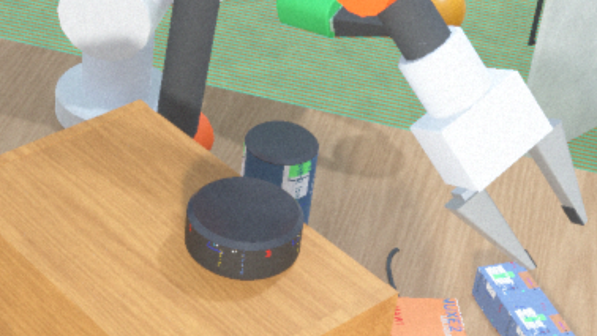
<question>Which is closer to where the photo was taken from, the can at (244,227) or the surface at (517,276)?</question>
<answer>the can at (244,227)</answer>
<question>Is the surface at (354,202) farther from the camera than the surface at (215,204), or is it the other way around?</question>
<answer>the surface at (354,202)</answer>
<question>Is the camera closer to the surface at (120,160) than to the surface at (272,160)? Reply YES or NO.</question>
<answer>YES</answer>
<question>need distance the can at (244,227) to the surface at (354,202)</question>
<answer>0.54 m</answer>
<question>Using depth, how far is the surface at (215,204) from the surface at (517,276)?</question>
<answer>0.48 m</answer>
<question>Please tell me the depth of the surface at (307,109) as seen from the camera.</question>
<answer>1.72 m</answer>
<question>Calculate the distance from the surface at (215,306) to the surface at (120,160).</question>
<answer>0.18 m</answer>
